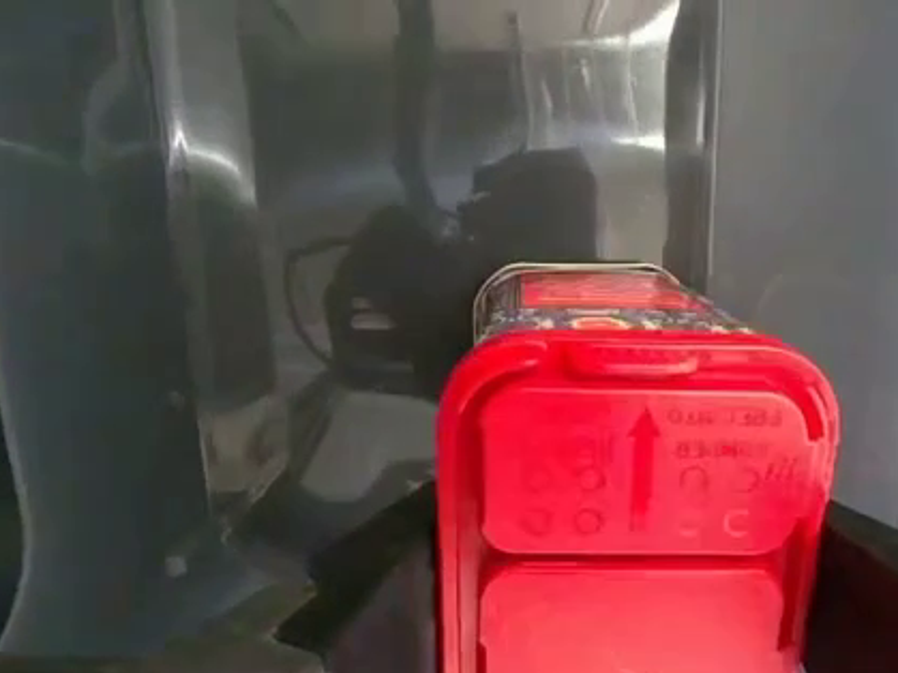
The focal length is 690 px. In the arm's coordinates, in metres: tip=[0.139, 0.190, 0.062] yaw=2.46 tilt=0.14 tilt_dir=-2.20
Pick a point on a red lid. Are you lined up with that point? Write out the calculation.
Red lid: pixel (633, 562)
Where the gripper would land: (616, 505)
Error right in the image ≈ 0.000 m
Error up in the image ≈ 0.003 m
Image right, in the arm's axes = (cos(yaw), sin(yaw)) = (cos(2.46), sin(2.46)) = (-0.777, 0.630)
Image up, in the arm's axes = (-sin(yaw), cos(yaw)) = (-0.630, -0.777)
Move = error right × image right + error up × image up = 0.000 × (-0.777, 0.630) + 0.003 × (-0.630, -0.777) = (-0.002, -0.002) m
Goal = tip + move = (0.139, 0.190) + (-0.002, -0.002) = (0.137, 0.188) m
Distance to move = √((-0.002)² + (-0.002)²) = 0.003 m
Lined up (within 0.02 m)? 0.003 < 0.02, so yes
